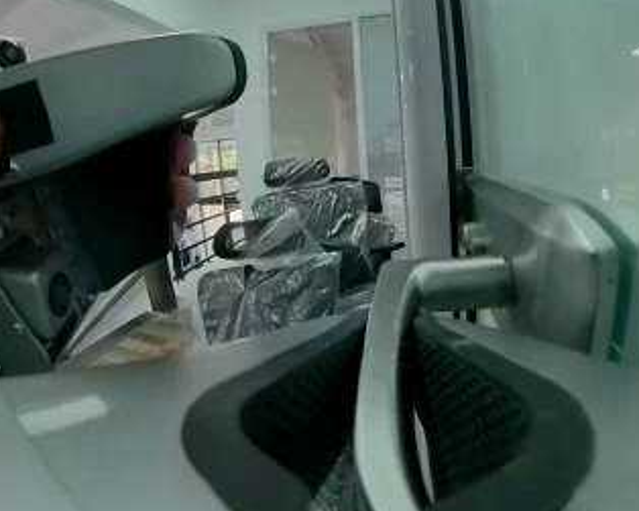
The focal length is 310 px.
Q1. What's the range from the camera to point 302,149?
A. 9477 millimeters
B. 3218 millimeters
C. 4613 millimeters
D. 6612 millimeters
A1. B.

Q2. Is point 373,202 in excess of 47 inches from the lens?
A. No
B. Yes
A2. B.

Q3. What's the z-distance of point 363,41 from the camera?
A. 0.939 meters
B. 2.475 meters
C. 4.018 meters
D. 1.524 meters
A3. B.

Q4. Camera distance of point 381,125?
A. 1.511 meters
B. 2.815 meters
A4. B.

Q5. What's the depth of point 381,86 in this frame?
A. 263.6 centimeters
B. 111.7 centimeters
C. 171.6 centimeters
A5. A.

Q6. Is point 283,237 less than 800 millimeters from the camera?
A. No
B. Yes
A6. A.

